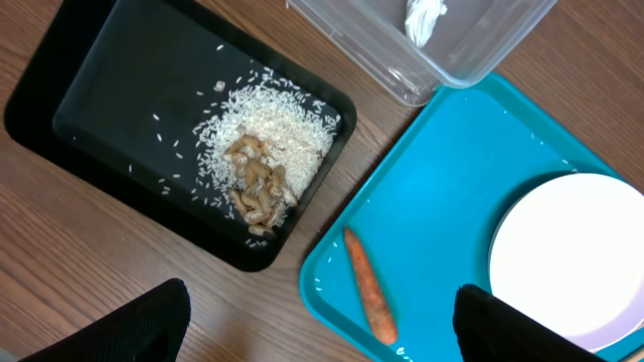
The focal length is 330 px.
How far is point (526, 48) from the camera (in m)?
0.331
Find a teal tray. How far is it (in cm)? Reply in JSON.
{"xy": [484, 147], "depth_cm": 33.7}
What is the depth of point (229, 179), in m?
0.328
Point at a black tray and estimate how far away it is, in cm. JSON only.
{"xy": [146, 59], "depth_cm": 31.7}
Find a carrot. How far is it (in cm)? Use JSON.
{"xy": [374, 302], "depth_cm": 32.2}
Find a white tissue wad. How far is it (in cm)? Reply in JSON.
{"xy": [421, 19], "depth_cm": 29.9}
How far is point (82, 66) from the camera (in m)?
0.315
